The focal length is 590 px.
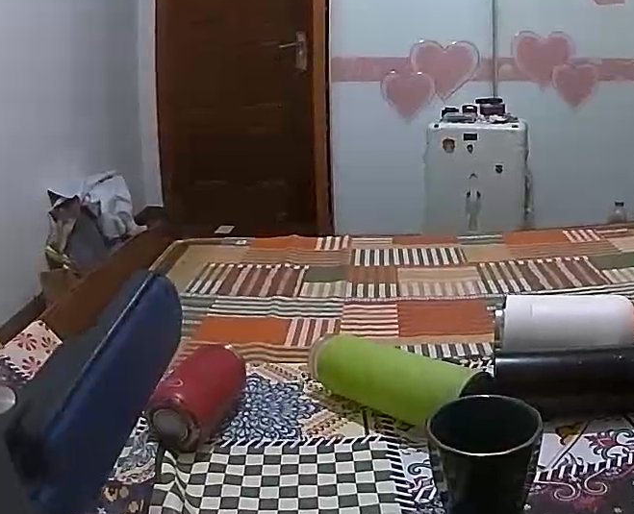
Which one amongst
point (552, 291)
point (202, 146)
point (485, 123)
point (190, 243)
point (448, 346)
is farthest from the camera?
point (202, 146)

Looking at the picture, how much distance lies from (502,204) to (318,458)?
174.7 cm

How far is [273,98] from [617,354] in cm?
269.0

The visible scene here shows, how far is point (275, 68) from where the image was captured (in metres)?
2.911

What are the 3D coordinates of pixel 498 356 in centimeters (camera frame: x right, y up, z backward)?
(15.5, -9.3, -50.2)

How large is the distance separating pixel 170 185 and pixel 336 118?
46.34 inches

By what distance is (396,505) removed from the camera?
0.415 m

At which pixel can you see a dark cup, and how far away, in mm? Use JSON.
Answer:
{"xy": [482, 456], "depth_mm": 329}

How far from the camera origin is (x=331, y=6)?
226.3 centimetres

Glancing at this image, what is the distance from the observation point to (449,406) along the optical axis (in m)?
0.387

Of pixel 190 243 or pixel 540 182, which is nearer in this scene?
pixel 190 243

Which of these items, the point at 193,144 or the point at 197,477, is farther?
the point at 193,144

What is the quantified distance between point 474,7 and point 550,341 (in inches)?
80.71

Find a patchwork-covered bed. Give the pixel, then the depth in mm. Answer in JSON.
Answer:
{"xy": [425, 267], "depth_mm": 1439}

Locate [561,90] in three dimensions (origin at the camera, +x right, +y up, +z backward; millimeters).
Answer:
(1030, 683, -2274)

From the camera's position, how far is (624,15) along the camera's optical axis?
2.141m

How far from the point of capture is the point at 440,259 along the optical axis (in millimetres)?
1479

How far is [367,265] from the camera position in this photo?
146.7 centimetres

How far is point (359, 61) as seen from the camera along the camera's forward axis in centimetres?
232.4
